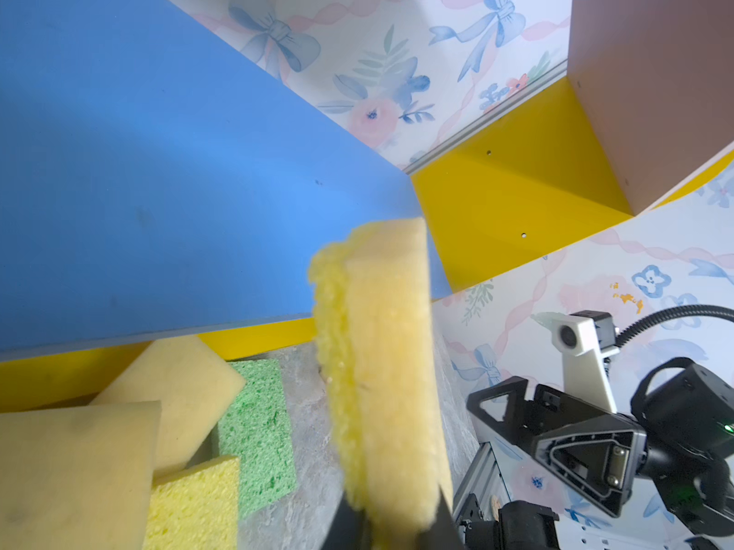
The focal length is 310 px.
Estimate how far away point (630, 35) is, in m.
0.23
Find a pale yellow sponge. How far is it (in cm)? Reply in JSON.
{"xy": [192, 512], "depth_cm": 19.7}
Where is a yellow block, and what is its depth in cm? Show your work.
Pixel: (522, 191)
Edges: (484, 128), (544, 254)
Size in pixels = √((544 − 484)² + (254 − 128)²) = 140 px
Physical size ≈ 19.5 cm
Depth = focal length × physical size ÷ size in pixels = 310 × 19.5 ÷ 140 = 43.2 cm
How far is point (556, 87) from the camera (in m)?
0.42
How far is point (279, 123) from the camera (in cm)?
24.8
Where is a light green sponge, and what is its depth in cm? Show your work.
Pixel: (253, 430)
Edges: (213, 443), (290, 434)
Size in pixels = √((290 − 213)² + (443 − 434)²) = 78 px
Physical size ≈ 7.0 cm
Depth = focal length × physical size ÷ size in pixels = 310 × 7.0 ÷ 78 = 27.8 cm
